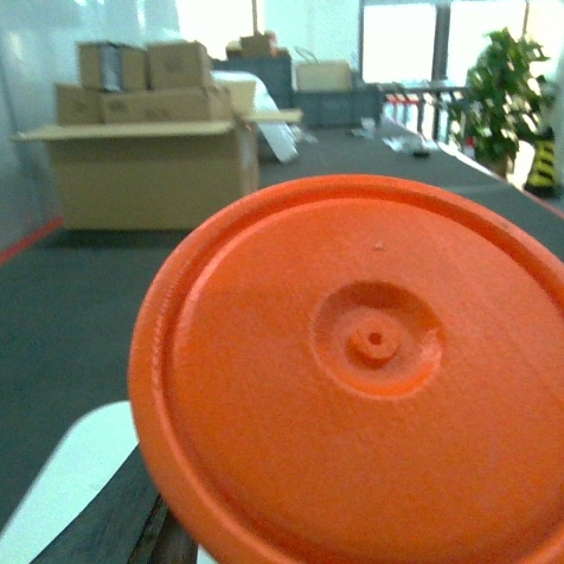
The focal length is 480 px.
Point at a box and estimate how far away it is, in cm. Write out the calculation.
Position in the image: (179, 65)
Edges: (149, 67), (210, 62)
Apparent size = sqrt((210 - 149)^2 + (67 - 62)^2) = 61 px
Real size: about 14.4 cm
Depth = focal length * real size / apparent size = 480 * 14.4 / 61 = 113.3 cm
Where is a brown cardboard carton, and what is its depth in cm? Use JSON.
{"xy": [79, 107], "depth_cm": 111.5}
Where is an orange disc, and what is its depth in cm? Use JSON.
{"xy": [375, 377], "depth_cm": 7.2}
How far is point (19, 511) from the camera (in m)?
0.414
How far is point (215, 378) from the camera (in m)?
0.071
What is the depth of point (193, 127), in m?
0.993
